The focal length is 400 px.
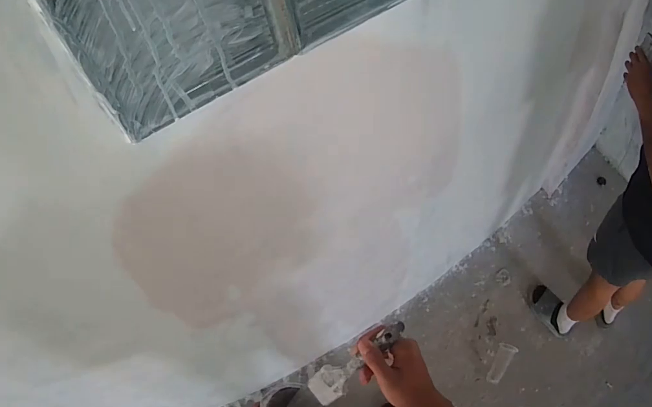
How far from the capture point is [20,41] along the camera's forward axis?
0.221 metres

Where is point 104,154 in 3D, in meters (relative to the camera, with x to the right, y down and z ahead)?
(-0.216, -0.046, 0.345)

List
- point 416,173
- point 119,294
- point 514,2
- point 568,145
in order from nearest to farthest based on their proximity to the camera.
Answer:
1. point 119,294
2. point 514,2
3. point 416,173
4. point 568,145

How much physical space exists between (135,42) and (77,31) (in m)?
0.052

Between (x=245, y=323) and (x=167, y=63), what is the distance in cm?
65.7

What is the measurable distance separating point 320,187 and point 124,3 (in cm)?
40.5

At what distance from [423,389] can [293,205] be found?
334 mm

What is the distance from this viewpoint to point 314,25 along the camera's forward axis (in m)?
0.376

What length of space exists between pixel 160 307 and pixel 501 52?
0.767m

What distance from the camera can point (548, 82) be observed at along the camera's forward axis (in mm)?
918

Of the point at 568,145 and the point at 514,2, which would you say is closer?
the point at 514,2

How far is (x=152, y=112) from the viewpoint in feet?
1.113

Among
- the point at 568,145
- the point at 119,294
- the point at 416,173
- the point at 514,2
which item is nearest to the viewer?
the point at 119,294

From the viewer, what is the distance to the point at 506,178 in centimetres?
127.6

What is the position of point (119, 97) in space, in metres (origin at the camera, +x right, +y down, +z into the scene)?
(-0.180, -0.093, 0.308)

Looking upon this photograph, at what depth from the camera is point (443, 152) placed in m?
0.825

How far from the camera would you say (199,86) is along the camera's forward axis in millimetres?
351

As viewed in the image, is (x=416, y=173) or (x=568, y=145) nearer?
(x=416, y=173)

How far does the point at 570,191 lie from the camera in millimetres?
1828

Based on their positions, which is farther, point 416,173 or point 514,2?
point 416,173

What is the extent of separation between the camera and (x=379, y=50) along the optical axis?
468 mm

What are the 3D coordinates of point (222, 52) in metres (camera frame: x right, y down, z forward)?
(-0.092, -0.139, 0.338)

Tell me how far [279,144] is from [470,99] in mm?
450
